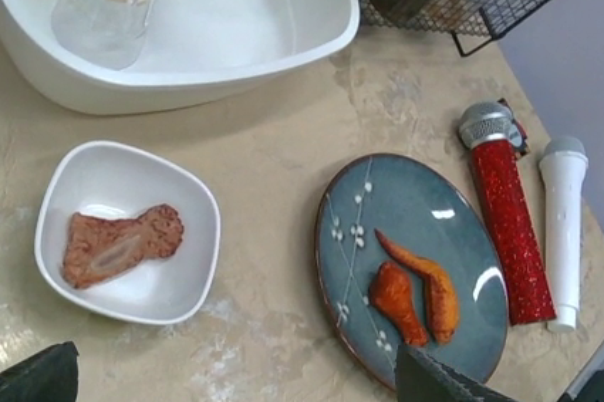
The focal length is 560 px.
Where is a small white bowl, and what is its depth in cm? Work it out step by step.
Location: (111, 181)
Opposite edges: (103, 313), (155, 157)
Span in pixels = √((155 - 103)² + (313 - 157)²) = 164 px
Actual span ≈ 9.9 cm
Depth = focal length × actual span / span in pixels = 560 × 9.9 / 164 = 33.8 cm
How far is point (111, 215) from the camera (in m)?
0.346
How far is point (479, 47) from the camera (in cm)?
64.5
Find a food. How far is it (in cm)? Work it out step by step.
Location: (105, 249)
Opposite edges: (66, 252), (181, 240)
Span in pixels = √((181 - 66)² + (252 - 240)²) = 116 px
Actual span ≈ 7.0 cm
Depth = focal length × actual span / span in pixels = 560 × 7.0 / 116 = 33.8 cm
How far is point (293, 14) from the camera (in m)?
0.471
